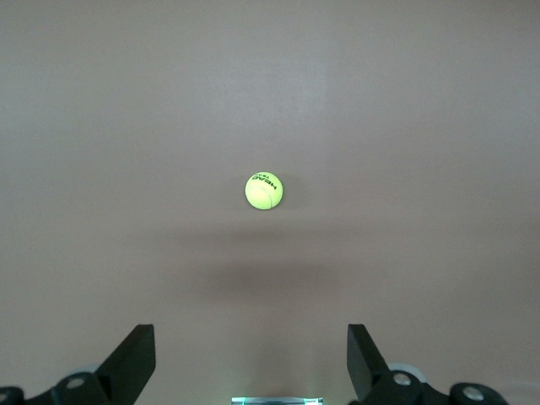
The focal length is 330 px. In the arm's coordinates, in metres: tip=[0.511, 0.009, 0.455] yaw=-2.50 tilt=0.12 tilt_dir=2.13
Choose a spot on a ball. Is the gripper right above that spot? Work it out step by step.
Ball: pixel (263, 191)
Going straight down, the gripper lands at: (268, 194)
Offset right in the image ≈ -0.009 m
Offset up in the image ≈ 0.006 m
Image right, in the arm's axes = (cos(yaw), sin(yaw)) = (cos(-2.50), sin(-2.50)) = (-0.801, -0.598)
Image up, in the arm's axes = (-sin(yaw), cos(yaw)) = (0.598, -0.801)
Move = offset right * image right + offset up * image up = -0.009 * (-0.801, -0.598) + 0.006 * (0.598, -0.801) = (0.011, 0.001) m
Target = tip + move = (0.511, 0.009) + (0.011, 0.001) = (0.522, 0.010) m
Distance to move = sqrt(0.011^2 + 0.001^2) = 0.011 m
Lined up (within 0.02 m)? 0.011 < 0.02, so yes
